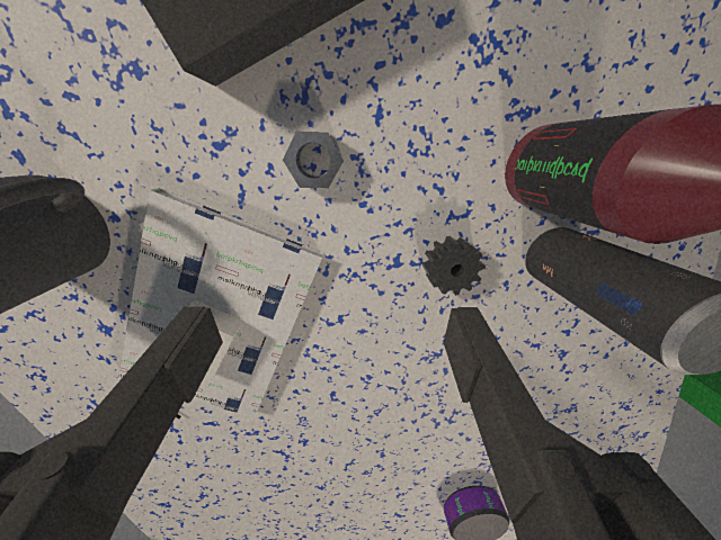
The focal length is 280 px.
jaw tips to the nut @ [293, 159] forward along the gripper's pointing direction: 14.2 cm
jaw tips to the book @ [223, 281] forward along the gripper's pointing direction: 12.7 cm
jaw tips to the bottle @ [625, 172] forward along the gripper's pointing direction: 6.4 cm
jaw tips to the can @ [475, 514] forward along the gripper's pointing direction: 6.1 cm
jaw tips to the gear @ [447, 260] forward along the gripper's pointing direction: 13.1 cm
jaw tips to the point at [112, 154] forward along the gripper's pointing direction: 15.5 cm
